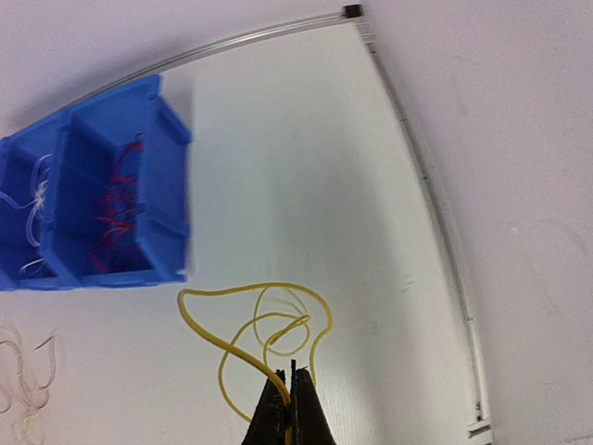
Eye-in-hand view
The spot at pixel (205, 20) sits 0.450 m from the camera.
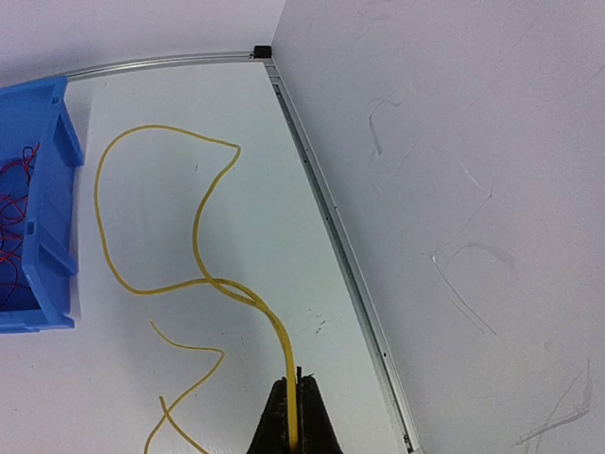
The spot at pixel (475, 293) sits 0.249 m from the camera.
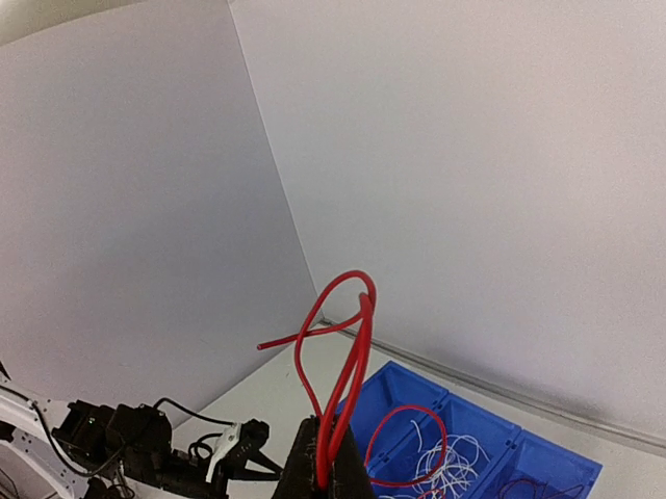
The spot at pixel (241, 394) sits 0.864 m from the camera.
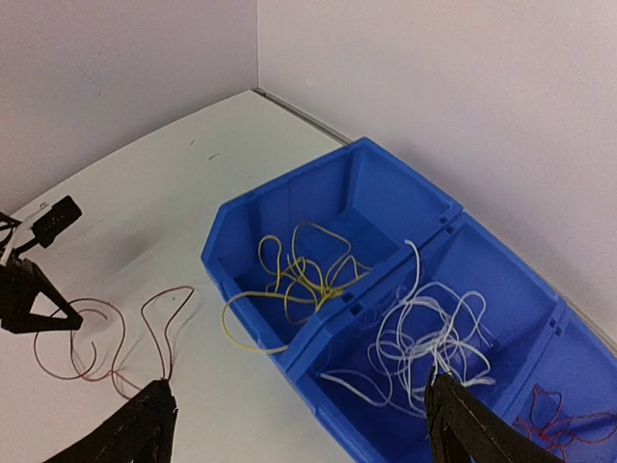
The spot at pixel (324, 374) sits 0.307 m from the camera.
